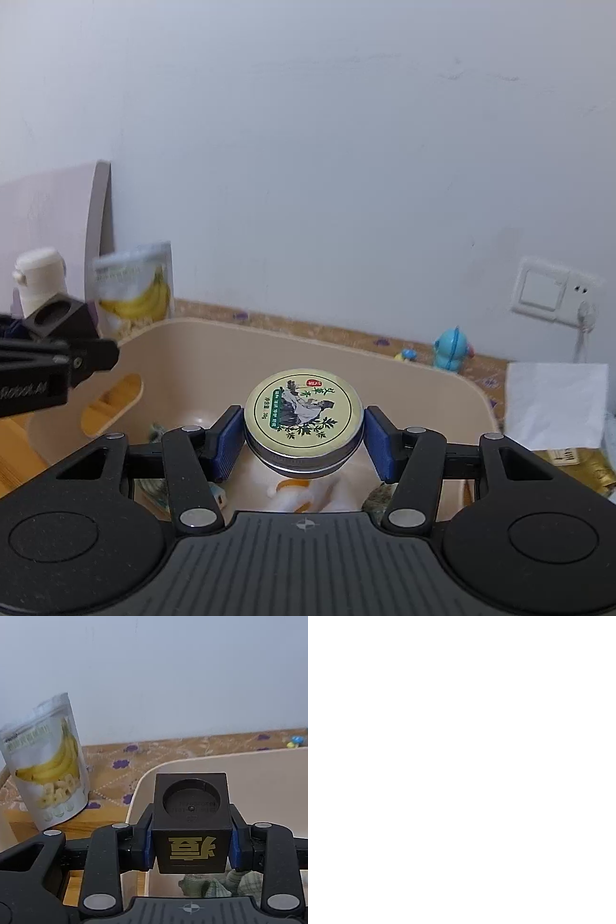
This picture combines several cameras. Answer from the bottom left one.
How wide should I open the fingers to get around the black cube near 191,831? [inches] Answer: 1.2 in.
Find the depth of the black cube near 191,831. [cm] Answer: 11.2 cm.
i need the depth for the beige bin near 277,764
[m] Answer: 0.298 m.
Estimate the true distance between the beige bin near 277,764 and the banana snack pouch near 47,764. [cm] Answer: 27.3 cm.
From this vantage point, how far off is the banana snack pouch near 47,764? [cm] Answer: 36.2 cm.
